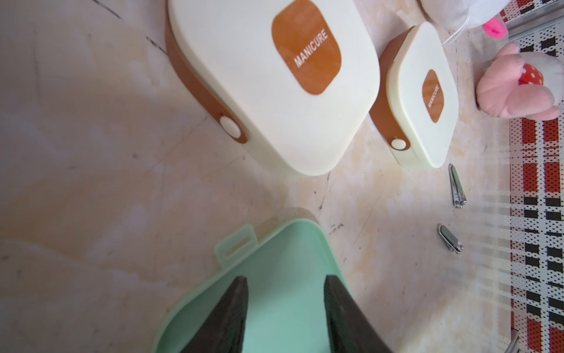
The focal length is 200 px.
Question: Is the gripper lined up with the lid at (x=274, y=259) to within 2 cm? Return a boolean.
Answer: true

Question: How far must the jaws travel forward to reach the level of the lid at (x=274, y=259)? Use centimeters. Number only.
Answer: 1.9

